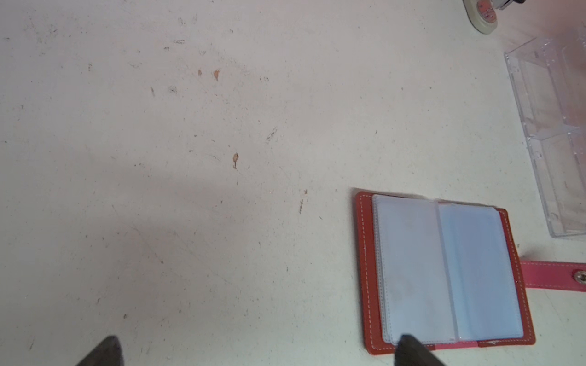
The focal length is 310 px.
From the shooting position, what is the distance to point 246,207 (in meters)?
0.207

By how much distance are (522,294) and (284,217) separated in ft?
0.708

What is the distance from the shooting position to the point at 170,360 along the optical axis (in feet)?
0.545

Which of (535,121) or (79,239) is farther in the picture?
(535,121)

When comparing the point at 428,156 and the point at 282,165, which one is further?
the point at 428,156

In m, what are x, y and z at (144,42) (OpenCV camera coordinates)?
(-0.107, -0.094, 0.208)

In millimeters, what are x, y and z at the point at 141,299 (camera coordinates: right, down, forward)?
(-87, 62, 168)

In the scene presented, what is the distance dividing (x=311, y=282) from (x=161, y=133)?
0.452ft

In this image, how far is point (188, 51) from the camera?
0.724 ft

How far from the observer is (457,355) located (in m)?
0.247

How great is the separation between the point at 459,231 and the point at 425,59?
16.5 centimetres

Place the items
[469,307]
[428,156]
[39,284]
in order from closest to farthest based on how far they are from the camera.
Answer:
[39,284] < [469,307] < [428,156]

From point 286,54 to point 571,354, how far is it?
1.128 ft

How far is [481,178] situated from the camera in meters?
0.311

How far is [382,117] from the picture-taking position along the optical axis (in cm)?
28.1

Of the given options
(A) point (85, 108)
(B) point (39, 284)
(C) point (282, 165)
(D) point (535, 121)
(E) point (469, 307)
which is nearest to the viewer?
(B) point (39, 284)

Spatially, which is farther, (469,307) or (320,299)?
(469,307)

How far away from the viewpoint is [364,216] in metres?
0.235

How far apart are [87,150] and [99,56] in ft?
0.208

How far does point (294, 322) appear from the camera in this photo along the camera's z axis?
0.658ft

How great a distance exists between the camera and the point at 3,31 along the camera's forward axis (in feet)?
0.564

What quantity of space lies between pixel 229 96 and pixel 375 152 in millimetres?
129

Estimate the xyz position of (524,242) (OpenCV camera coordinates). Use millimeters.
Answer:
(211, 52, 311)
